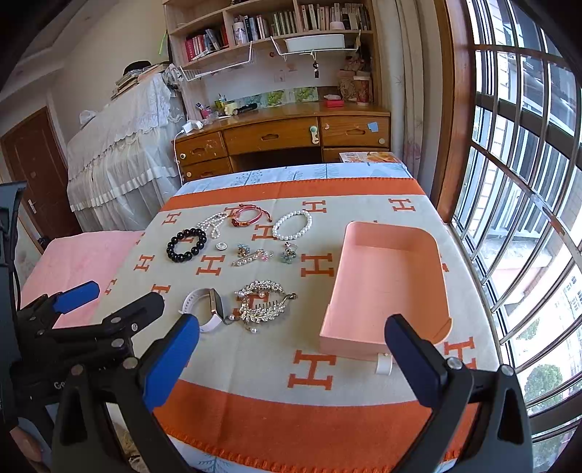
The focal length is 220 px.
**distance camera the spot at pixel (299, 329)
No need to be exact. Reply in plain English.**
10 inches.

**Give me the depth of the spot at pixel (117, 276). No need to be exact. Reply in plain English.**
About 15 inches from the camera.

**Is it the spot at pixel (199, 303) or the spot at pixel (438, 366) that's closer to the camera? Reply in plain English.**
Going with the spot at pixel (438, 366).

**What's the z-distance of the spot at pixel (137, 170) from the camera? No need to be exact. Reply in plain English.**
The depth is 43 inches.

**Is the spot at pixel (319, 93) more remote from the camera than the spot at pixel (207, 205)?**
yes

